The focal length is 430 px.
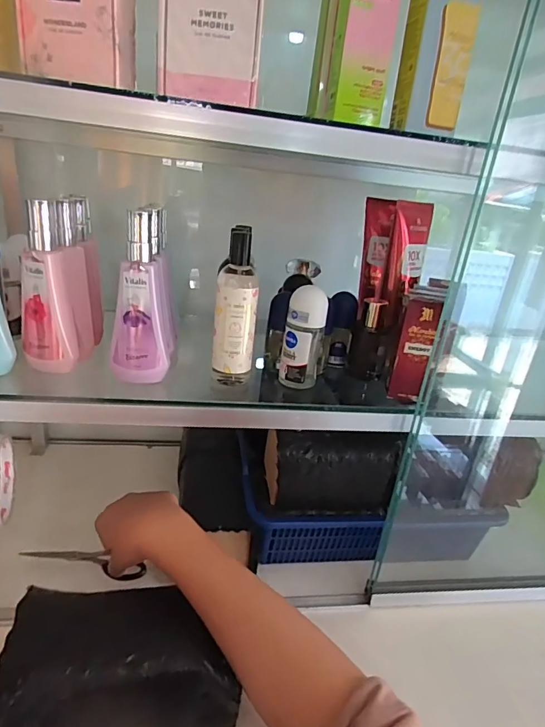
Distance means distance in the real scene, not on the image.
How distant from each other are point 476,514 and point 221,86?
0.559 metres

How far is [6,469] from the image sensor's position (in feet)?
1.423

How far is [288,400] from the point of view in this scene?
0.463m

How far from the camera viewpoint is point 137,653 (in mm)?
343

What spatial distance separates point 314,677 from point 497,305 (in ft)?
7.421

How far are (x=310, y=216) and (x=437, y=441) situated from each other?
0.855 meters

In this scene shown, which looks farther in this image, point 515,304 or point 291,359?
point 515,304

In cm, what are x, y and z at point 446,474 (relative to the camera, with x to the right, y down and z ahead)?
(53.6, 34.1, 133.8)

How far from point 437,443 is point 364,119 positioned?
1154 millimetres

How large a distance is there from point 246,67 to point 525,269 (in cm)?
209.8

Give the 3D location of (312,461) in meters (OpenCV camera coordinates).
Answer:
(0.045, 0.108, 0.482)

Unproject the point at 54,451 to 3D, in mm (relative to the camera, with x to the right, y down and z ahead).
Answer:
(-355, 144, 707)

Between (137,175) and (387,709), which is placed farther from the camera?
(137,175)

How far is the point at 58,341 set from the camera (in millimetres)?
416

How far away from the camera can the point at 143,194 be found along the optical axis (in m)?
0.752

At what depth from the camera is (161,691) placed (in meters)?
0.344

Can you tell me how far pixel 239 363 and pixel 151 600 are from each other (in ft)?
0.752

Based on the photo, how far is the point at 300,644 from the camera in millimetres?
342

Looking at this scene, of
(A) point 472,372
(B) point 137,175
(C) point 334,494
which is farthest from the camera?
(A) point 472,372

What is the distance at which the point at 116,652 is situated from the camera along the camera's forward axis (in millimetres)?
341

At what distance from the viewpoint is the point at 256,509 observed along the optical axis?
516 millimetres

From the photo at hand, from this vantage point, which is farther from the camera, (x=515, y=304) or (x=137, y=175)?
(x=515, y=304)

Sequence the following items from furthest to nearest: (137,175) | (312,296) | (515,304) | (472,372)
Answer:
(515,304) → (472,372) → (137,175) → (312,296)
